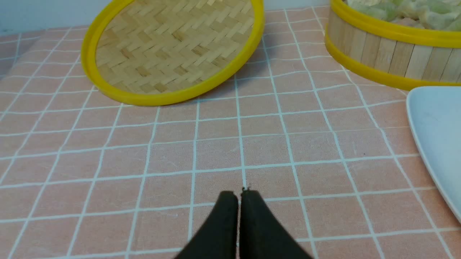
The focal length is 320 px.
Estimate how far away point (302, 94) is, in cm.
39.1
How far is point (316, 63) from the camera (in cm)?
44.2
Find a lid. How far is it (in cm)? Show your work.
Pixel: (173, 50)
Edges: (81, 53), (253, 53)
Apparent size = 253 − 81 = 172 px
Actual size ≈ 22.3 cm
Depth = focal length × actual size / apparent size = 320 × 22.3 / 172 = 41.5 cm
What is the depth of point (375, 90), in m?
0.385
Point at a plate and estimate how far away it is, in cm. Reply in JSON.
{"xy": [435, 136], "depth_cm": 31.1}
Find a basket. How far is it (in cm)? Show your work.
Pixel: (389, 54)
Edges: (384, 84), (400, 25)
Apparent size = √((400 − 384)² + (84 − 25)²) = 61 px
Actual size ≈ 7.0 cm
Depth = focal length × actual size / apparent size = 320 × 7.0 / 61 = 36.7 cm
